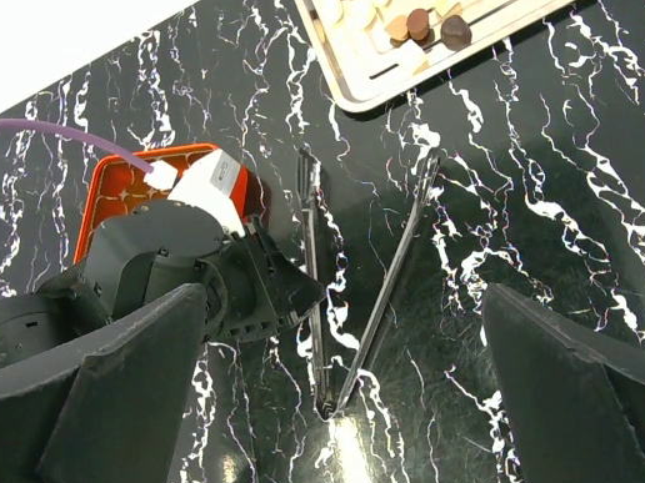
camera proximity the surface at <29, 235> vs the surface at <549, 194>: the surface at <549, 194>
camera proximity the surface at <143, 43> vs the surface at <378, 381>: the surface at <378, 381>
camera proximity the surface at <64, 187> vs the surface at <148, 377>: the surface at <148, 377>
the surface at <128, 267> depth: 270 millimeters
